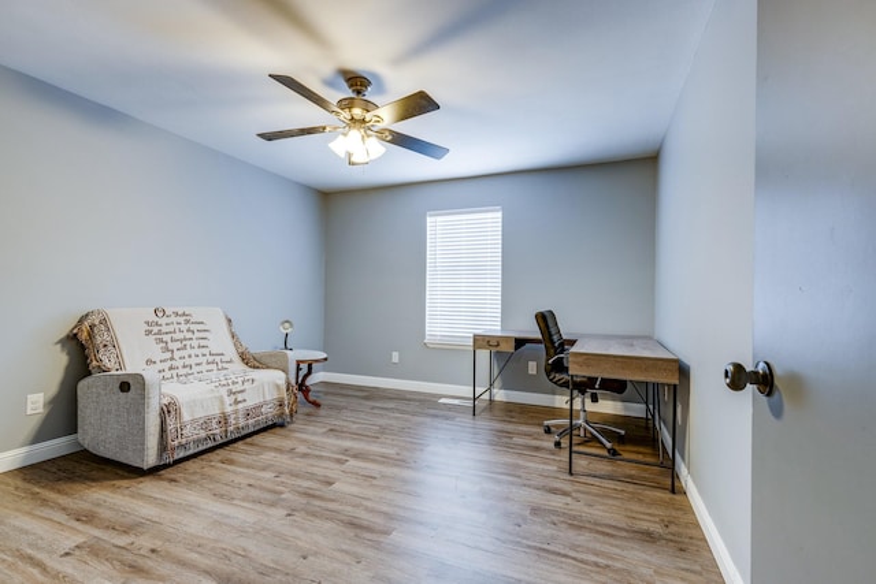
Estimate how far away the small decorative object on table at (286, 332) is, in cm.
430.1
